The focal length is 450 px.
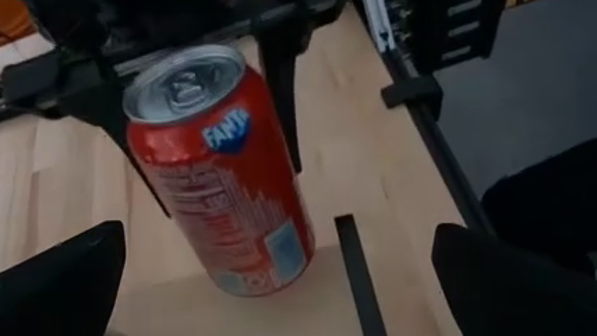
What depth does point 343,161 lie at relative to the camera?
49.6 cm

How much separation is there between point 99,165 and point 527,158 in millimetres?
1211

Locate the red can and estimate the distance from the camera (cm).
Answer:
(211, 163), 18.0 cm

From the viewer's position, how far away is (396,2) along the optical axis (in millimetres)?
629

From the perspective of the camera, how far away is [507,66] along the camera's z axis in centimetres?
154.6

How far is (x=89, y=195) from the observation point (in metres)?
0.530

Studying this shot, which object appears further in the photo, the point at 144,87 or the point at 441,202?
the point at 441,202

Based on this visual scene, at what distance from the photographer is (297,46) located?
235 mm

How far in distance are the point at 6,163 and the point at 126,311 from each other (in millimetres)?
426

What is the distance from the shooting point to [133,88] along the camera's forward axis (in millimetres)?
194

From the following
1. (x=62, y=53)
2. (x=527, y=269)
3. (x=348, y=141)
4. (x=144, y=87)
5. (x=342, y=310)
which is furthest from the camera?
(x=348, y=141)

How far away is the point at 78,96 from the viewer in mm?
210

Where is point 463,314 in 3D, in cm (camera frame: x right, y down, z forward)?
(3.5, 3.1, 10.1)

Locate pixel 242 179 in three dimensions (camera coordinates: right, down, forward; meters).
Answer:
(-0.024, 0.005, 0.192)

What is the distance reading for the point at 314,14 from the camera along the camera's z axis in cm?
23.1

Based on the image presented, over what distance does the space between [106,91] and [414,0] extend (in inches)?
20.84

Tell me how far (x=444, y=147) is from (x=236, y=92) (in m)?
0.343

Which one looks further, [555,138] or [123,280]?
[555,138]
